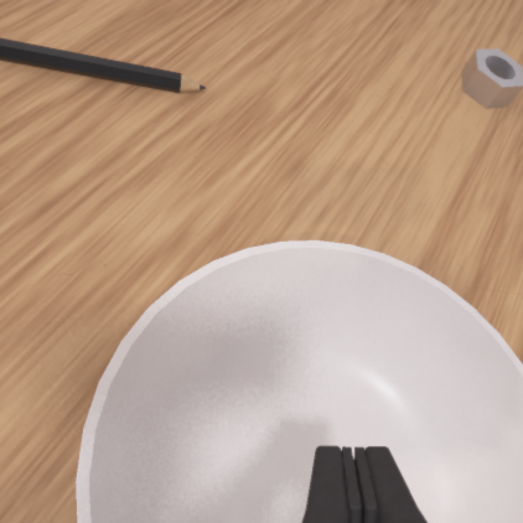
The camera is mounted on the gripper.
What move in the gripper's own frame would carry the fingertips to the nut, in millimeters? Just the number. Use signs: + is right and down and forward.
[96, -136, 215]

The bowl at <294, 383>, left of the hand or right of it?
left

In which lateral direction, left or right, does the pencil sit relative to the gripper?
left

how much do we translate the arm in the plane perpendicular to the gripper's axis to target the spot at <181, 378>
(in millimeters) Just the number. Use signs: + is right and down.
[-52, -6]

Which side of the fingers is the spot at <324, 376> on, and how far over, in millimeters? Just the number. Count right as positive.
-5

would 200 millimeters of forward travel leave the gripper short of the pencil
No.

